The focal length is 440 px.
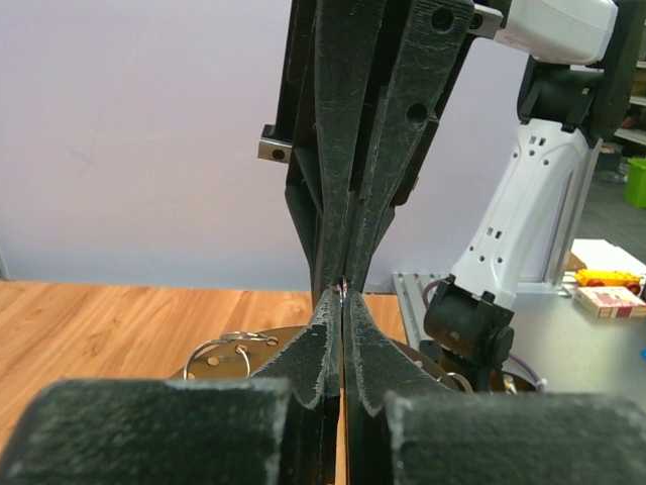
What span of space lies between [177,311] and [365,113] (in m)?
0.593

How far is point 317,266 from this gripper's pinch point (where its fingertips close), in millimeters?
25

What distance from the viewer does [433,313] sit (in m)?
0.470

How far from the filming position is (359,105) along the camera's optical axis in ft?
0.512

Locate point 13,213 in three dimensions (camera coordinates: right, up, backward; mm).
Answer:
(-534, 50, -780)

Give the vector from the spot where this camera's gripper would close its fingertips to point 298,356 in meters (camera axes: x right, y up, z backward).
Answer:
(-0.012, -0.004, 0.060)

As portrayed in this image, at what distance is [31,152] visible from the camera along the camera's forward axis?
738mm

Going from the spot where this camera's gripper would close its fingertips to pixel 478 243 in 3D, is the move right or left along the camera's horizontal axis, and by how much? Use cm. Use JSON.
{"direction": "right", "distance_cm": 16.0}

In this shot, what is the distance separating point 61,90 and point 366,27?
71.5cm

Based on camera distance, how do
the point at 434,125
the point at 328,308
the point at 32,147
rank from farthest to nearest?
1. the point at 32,147
2. the point at 434,125
3. the point at 328,308

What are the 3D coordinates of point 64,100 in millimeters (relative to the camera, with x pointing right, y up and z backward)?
(-406, 223, -706)

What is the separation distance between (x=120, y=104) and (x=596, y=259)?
0.935 metres

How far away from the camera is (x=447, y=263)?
31.96 inches

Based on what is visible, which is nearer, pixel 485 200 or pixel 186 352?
pixel 186 352

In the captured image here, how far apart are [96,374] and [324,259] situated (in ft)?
1.680

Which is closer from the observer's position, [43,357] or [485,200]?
[43,357]

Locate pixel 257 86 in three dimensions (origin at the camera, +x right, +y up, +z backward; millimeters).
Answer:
(-101, 245, -694)

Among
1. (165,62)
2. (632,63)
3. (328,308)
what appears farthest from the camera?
(165,62)

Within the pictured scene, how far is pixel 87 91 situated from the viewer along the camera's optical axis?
70.0cm

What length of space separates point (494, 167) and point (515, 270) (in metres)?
0.348

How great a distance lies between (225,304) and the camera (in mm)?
705

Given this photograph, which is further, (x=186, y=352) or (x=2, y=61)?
(x=2, y=61)

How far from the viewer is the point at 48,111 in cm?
71.3

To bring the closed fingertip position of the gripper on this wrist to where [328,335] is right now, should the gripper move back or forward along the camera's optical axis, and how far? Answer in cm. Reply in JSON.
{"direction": "back", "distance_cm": 4.9}

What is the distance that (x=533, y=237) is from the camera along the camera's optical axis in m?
0.444

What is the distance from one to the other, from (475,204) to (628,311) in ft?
0.999

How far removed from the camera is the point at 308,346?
0.308 ft
